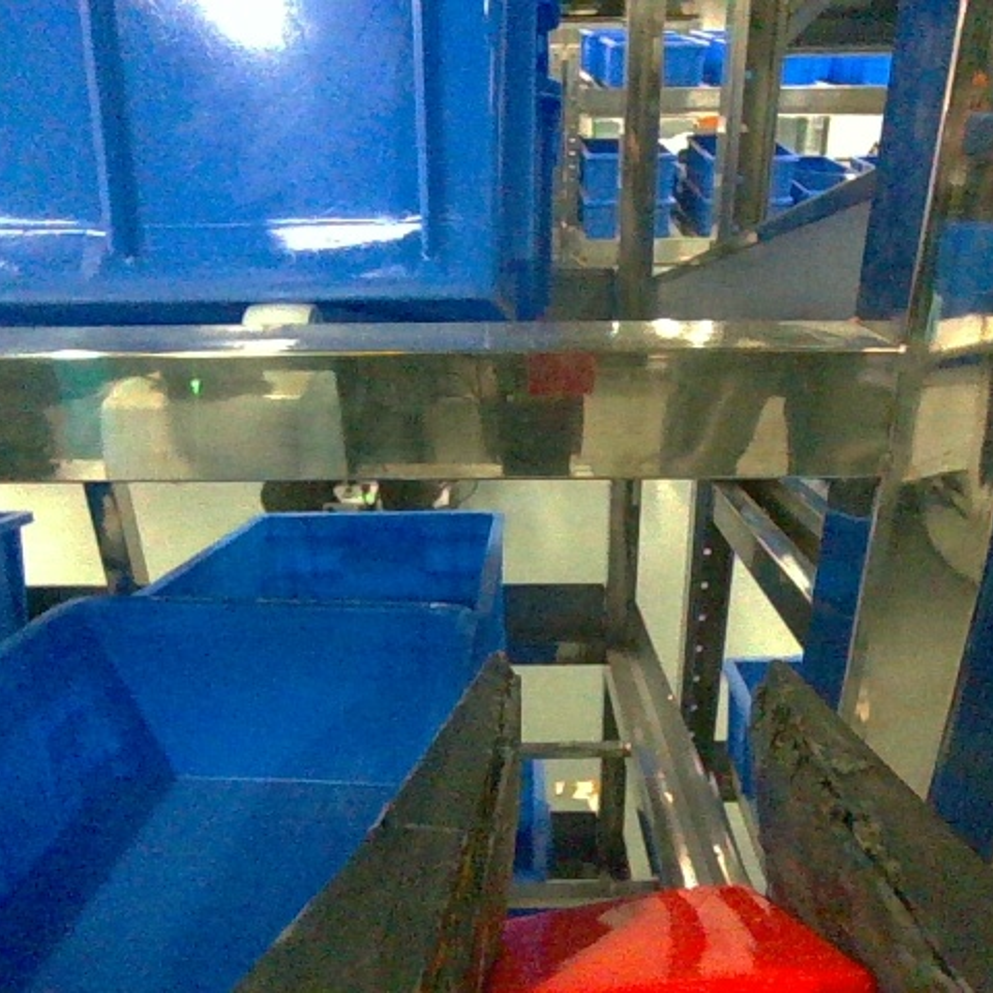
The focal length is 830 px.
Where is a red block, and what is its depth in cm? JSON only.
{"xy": [679, 944], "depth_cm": 7.0}
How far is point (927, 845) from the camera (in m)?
0.07
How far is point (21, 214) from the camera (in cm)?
27.2
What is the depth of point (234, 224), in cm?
27.2
